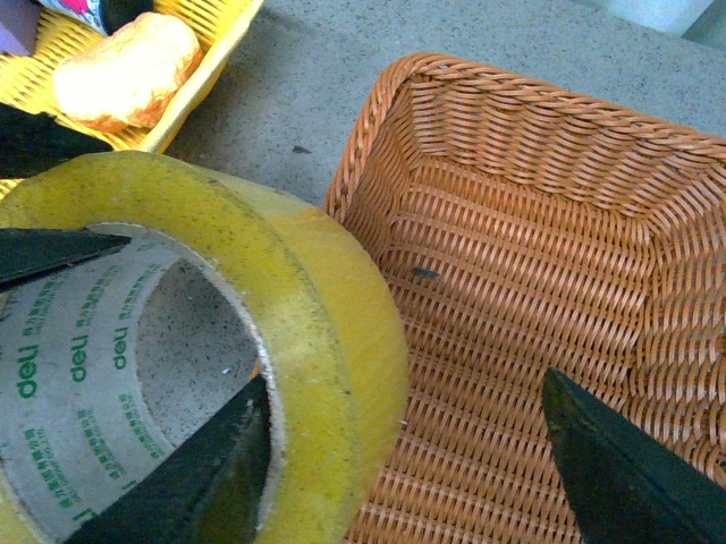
Exercise: find the lateral displacement from the fingertips to the tape at 309,295. Report lengths in cm. A rough figure will do. Tell me briefly.
Probably 2 centimetres to the left.
In which lateral direction, left or right, does the basket at 540,223 sit relative to the gripper? Tell me briefly.
Confirmed: right.
To point my fingers straight at the tape at 309,295, up or down in my image? Tell me briefly.
Head up to aim at the tape at 309,295.
